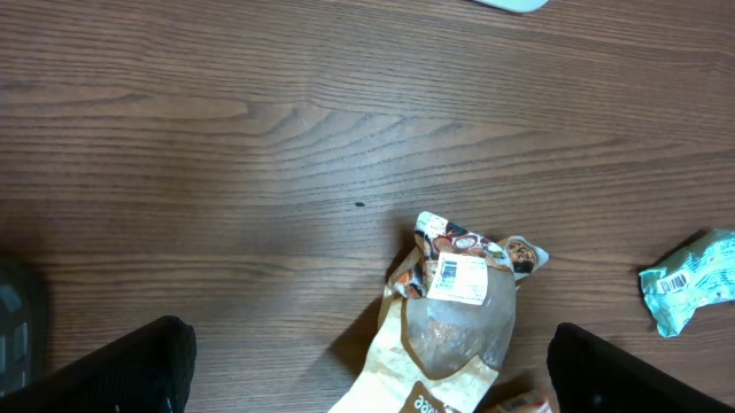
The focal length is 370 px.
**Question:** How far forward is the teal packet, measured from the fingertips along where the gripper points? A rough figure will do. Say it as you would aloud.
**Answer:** Twenty-four centimetres.

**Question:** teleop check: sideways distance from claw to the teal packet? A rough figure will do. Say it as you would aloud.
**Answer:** Right by thirty-three centimetres.

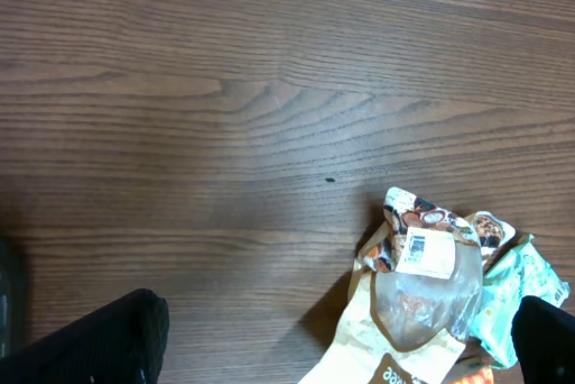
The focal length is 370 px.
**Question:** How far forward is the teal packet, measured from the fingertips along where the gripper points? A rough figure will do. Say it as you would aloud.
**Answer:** Twenty centimetres.

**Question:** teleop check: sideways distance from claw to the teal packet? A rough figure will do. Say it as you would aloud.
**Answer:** Right by eighteen centimetres.

